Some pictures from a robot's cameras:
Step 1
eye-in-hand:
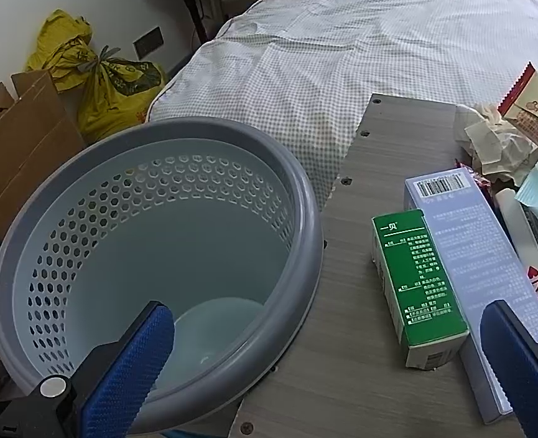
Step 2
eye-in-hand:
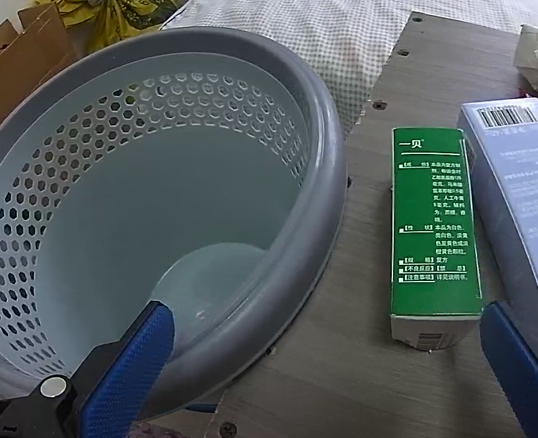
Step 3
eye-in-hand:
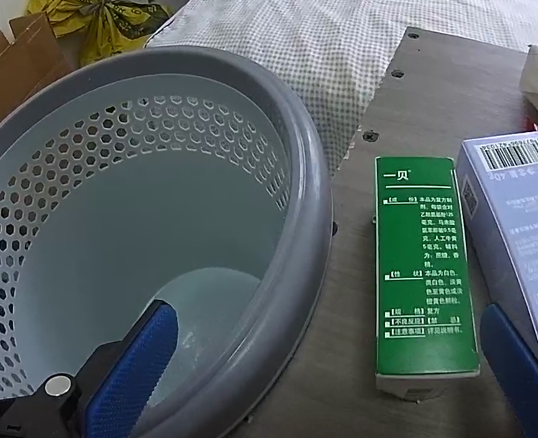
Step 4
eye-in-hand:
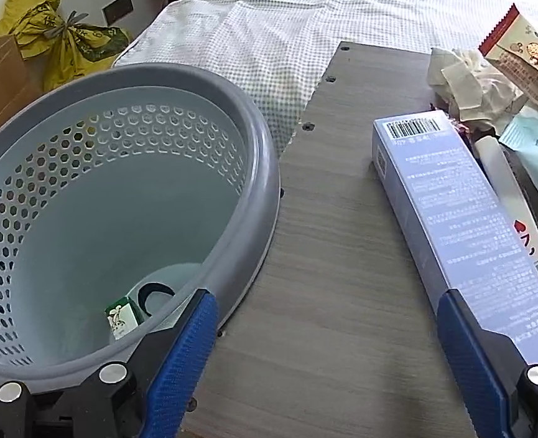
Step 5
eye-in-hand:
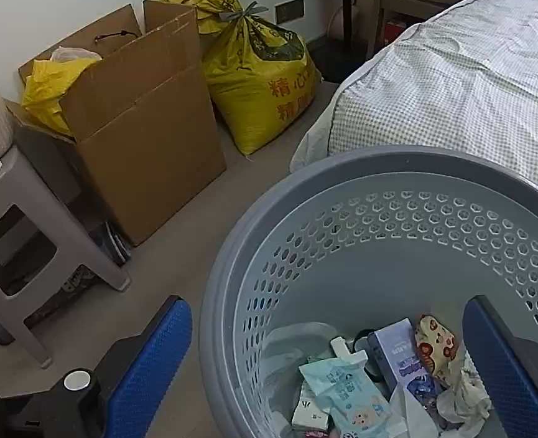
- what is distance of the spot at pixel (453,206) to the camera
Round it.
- 0.27 m.
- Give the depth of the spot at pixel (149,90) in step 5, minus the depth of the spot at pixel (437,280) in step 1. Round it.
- 0.66 m.
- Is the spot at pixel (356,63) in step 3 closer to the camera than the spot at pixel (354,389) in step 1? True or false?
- False.
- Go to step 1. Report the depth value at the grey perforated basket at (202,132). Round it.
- 0.33 m.
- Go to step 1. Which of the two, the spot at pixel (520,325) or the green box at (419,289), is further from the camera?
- The green box at (419,289).
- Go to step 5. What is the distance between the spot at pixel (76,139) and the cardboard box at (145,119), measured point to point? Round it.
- 0.19 m.
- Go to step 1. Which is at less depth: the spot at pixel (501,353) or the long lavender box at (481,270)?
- The spot at pixel (501,353).
